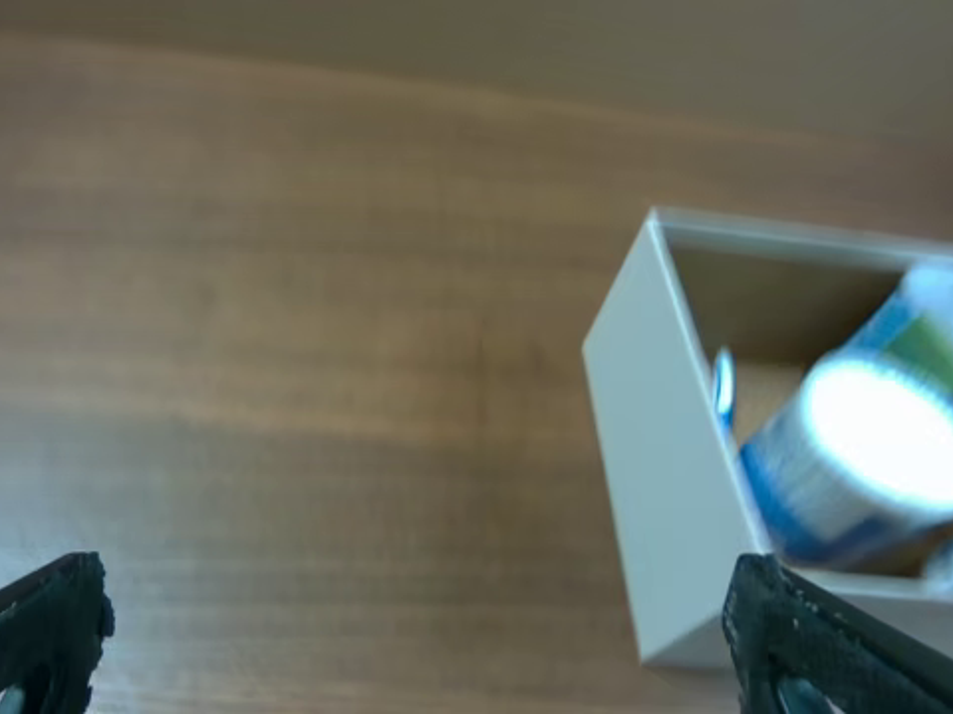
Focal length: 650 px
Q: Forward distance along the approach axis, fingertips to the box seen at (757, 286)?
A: Approximately 26.2 centimeters
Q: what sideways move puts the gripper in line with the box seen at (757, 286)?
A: 18.4 centimeters right
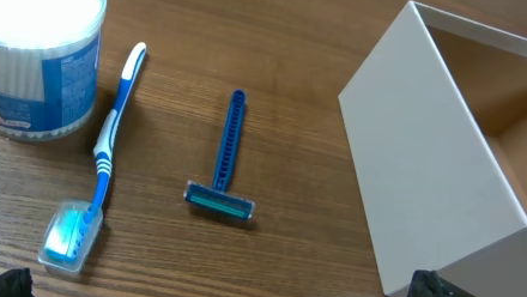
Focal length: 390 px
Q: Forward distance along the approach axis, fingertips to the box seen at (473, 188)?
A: Approximately 9.7 centimeters
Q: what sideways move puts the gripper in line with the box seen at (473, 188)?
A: 12.7 centimeters right
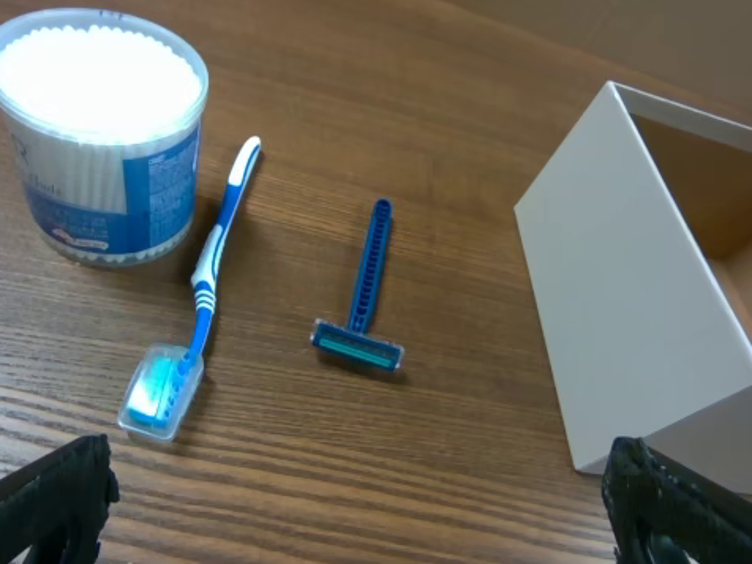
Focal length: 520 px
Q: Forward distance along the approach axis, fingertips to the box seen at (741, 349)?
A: Approximately 7.7 centimeters
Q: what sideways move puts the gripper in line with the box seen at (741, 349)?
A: 13.2 centimeters right
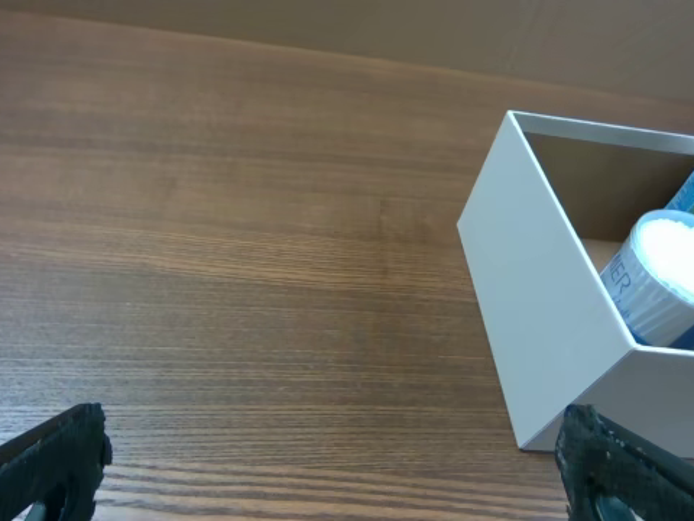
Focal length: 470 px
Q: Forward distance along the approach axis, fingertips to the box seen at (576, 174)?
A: Approximately 26.3 centimeters
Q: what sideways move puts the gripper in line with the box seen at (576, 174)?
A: 17.5 centimeters right
